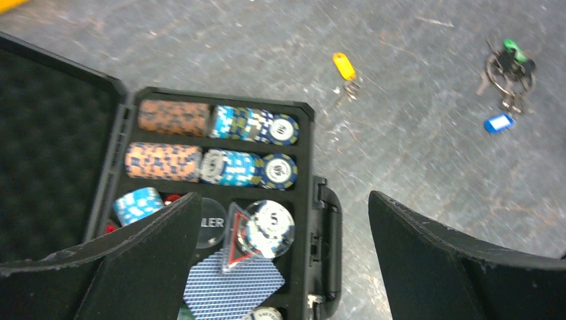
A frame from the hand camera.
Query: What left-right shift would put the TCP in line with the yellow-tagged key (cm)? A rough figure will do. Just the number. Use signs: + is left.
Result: -9
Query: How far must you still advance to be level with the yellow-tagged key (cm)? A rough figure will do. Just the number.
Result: 30
